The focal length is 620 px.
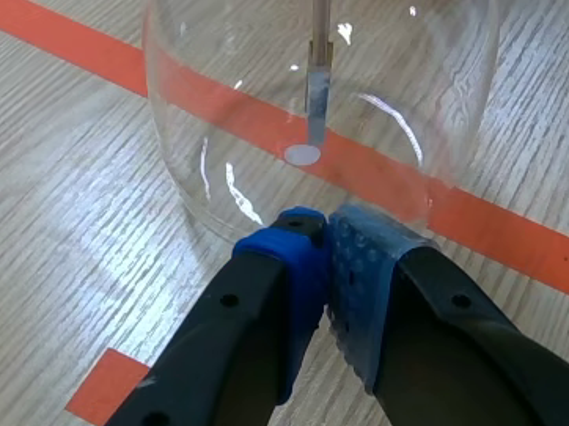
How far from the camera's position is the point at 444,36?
0.243 metres

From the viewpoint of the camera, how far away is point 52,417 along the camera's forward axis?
0.530 ft

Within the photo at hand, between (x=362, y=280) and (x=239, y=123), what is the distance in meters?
0.106

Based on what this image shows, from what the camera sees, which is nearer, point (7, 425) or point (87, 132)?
point (7, 425)

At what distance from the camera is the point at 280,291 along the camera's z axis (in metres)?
0.113

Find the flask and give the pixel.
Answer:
(321,57)

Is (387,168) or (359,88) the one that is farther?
(359,88)

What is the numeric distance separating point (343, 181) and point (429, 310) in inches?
4.10

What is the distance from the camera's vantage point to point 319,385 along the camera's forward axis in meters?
0.167

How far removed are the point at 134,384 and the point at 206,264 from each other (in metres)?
0.041

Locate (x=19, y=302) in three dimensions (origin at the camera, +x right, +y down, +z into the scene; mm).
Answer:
(-77, 26, 179)

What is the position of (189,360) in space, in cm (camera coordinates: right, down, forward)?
(-1.3, 2.1, 8.7)

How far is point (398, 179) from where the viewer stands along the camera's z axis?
20.3cm

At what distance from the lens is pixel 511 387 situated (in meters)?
0.082

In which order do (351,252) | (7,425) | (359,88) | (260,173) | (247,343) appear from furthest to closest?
(359,88) → (260,173) → (7,425) → (351,252) → (247,343)

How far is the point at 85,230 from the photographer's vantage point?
0.192 m

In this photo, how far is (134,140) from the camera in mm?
212

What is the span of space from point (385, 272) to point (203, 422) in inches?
2.01
